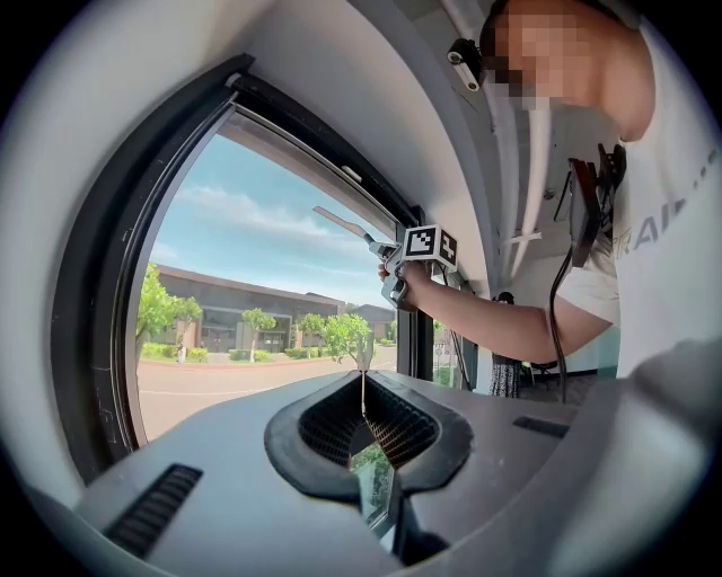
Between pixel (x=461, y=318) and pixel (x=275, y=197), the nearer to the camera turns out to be pixel (x=461, y=318).
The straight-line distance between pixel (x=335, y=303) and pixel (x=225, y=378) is 0.334 m.
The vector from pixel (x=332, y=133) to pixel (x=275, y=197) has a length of 0.264 m.
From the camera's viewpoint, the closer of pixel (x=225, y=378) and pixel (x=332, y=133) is pixel (x=225, y=378).
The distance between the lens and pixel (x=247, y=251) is 0.327 m.
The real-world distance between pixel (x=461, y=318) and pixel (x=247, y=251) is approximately 0.448 m.
